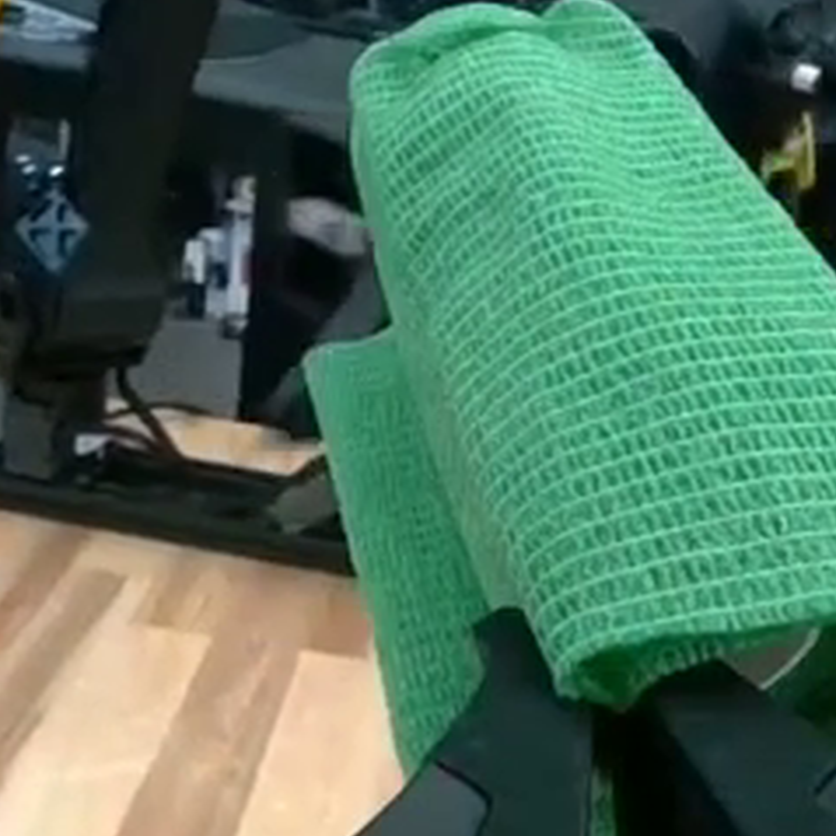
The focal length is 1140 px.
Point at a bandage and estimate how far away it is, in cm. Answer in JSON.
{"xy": [673, 393], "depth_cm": 10.3}
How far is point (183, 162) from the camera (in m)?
0.564
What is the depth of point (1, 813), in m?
0.437
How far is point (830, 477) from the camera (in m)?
0.099
